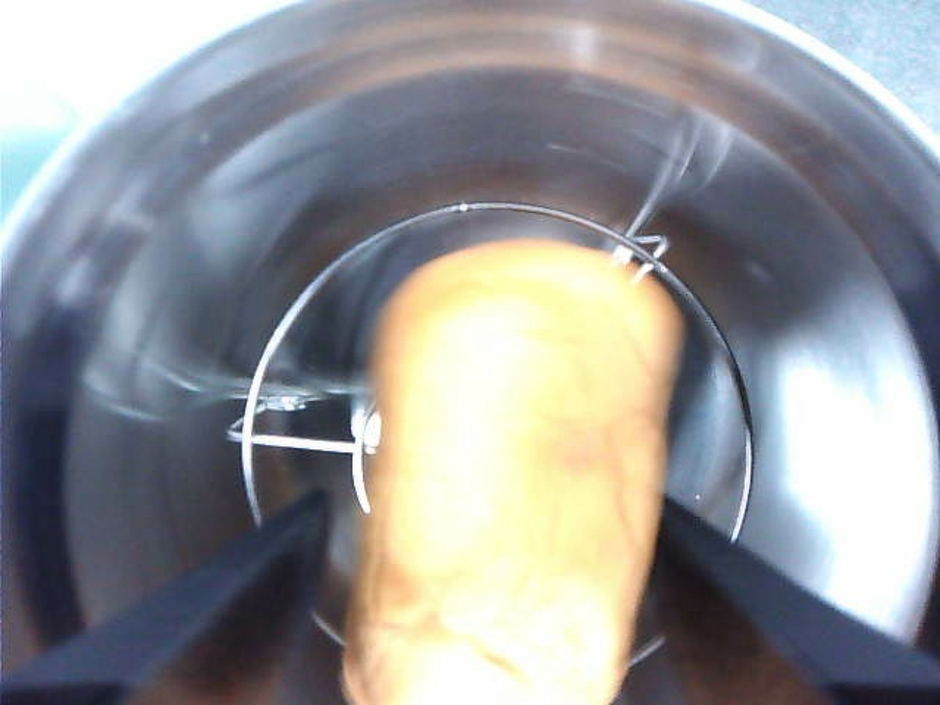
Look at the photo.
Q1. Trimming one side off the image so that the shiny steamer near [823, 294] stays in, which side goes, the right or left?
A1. left

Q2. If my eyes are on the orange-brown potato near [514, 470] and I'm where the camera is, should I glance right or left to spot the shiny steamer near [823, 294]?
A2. right

